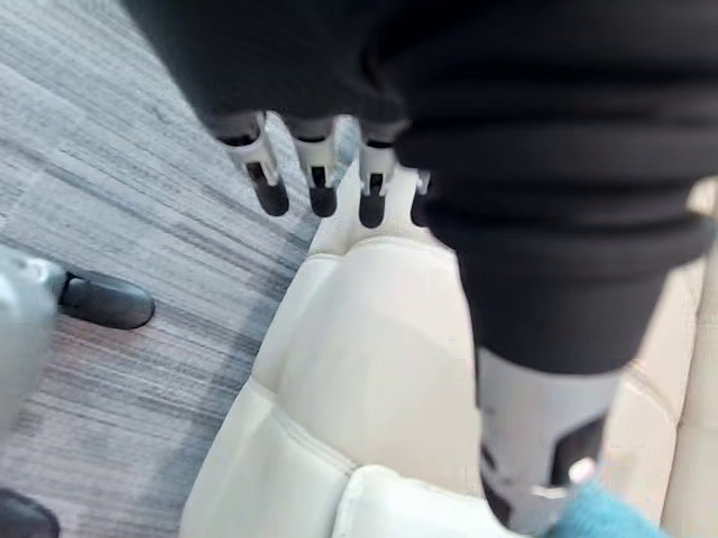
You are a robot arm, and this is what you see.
the grey striped floor located at [122, 192] observed depth (metres): 0.484
the surface at [145, 382] z-depth (metres): 0.479
additional distance the surface at [700, 279] beyond the surface at [512, 278] (metres): 0.433
measured depth of the cream sofa located at [371, 336] (metres): 0.282
